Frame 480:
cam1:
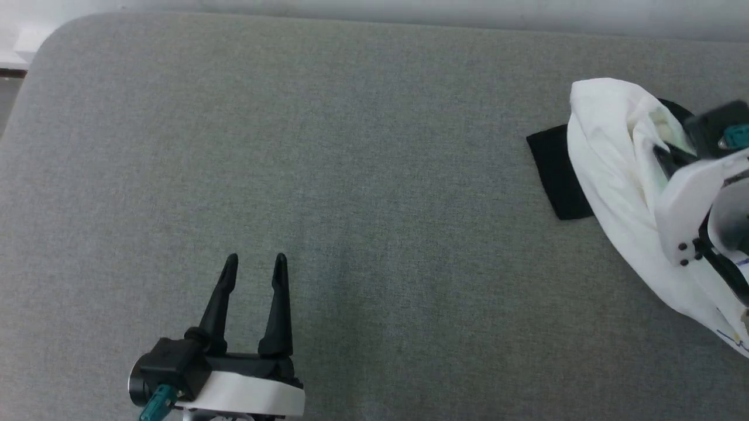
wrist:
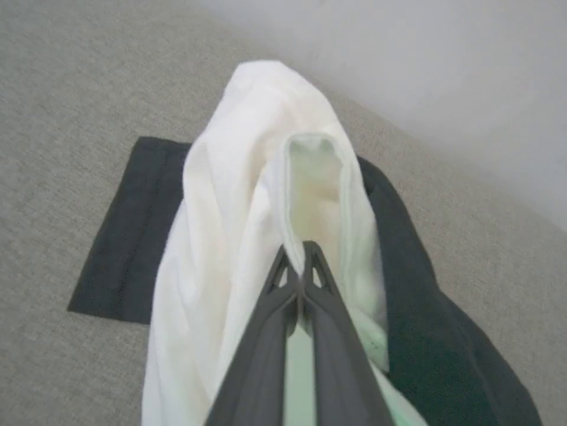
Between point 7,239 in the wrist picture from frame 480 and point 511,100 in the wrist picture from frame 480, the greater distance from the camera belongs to point 511,100 in the wrist picture from frame 480.
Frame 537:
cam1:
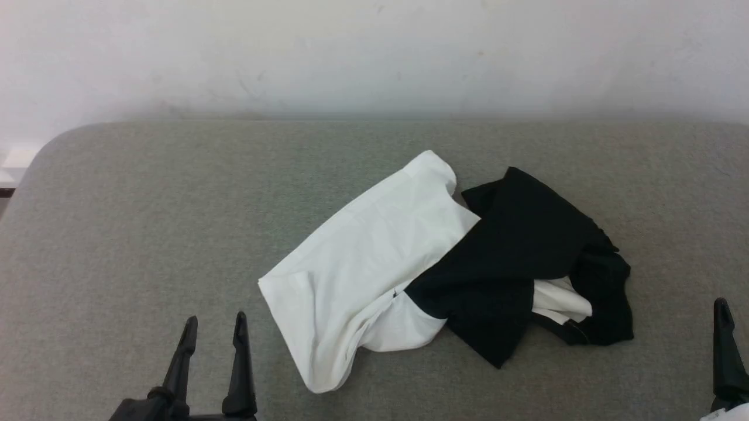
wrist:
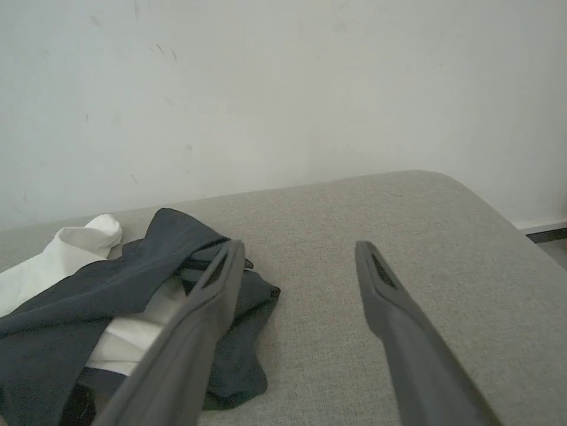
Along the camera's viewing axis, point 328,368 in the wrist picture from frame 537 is 21.8 cm out.
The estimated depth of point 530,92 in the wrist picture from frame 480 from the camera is 26.0 cm.
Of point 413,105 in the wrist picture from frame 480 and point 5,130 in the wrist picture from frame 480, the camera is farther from point 413,105 in the wrist picture from frame 480.
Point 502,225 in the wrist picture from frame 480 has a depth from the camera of 24.3 cm.
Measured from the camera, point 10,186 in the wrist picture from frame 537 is 57.8 cm away.
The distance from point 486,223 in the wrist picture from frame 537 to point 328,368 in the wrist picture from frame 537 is 27.3 cm.
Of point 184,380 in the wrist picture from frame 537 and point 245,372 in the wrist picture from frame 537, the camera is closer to point 184,380 in the wrist picture from frame 537.
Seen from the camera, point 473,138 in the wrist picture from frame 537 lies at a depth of 56.0 cm.
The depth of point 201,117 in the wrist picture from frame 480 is 20.3 cm.
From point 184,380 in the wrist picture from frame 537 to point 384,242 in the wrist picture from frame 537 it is 29.0 cm.
